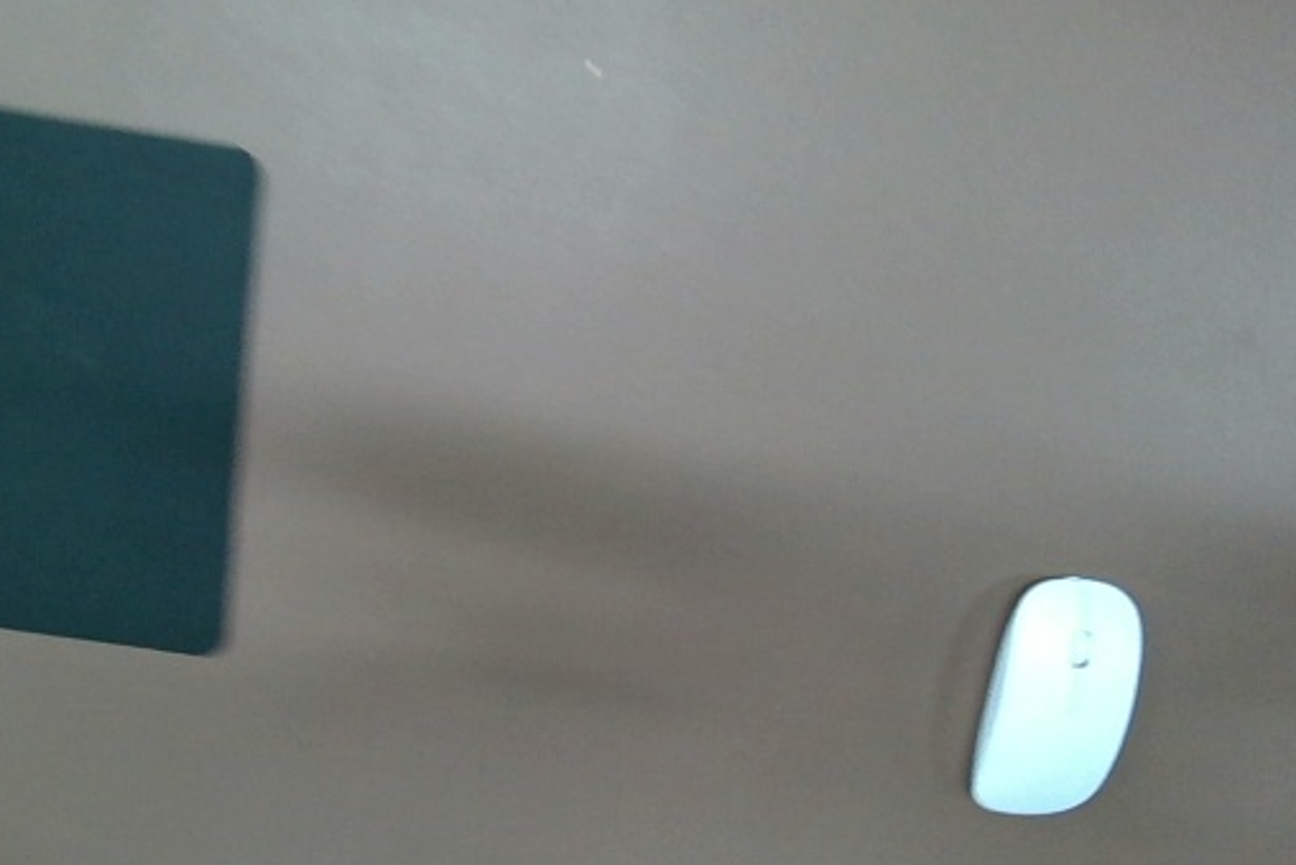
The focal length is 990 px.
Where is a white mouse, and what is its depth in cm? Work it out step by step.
Pixel: (1065, 680)
Edges: (990, 683), (1132, 715)
Apparent size = sqrt((1132 - 990)**2 + (715 - 683)**2) = 146 px
Actual size ~ 6.4 cm
Distance = focal length * actual size / apparent size = 990 * 6.4 / 146 = 43.4 cm
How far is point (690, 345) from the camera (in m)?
0.39
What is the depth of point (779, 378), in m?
0.40
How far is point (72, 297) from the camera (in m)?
0.38
